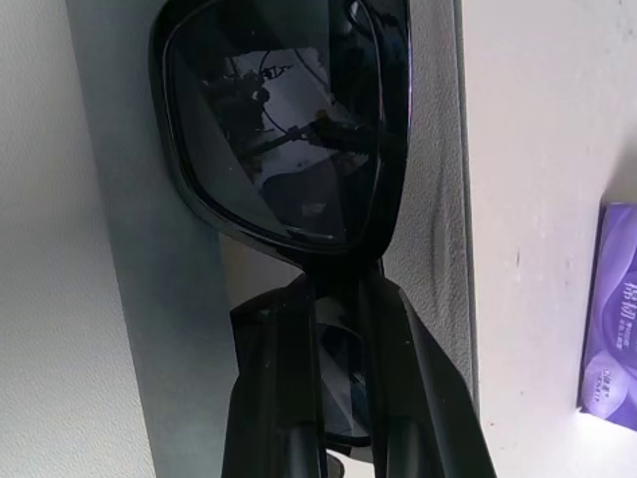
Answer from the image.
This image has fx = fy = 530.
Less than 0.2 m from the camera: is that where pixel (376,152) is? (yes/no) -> yes
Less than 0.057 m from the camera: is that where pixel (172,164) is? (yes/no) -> no
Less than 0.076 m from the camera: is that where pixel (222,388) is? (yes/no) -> no
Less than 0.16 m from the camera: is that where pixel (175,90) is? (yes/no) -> yes
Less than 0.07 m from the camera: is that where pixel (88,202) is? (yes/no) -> no
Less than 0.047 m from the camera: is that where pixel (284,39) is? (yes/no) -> no
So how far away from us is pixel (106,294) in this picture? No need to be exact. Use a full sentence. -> The camera sees pixel (106,294) at a depth of 0.15 m.
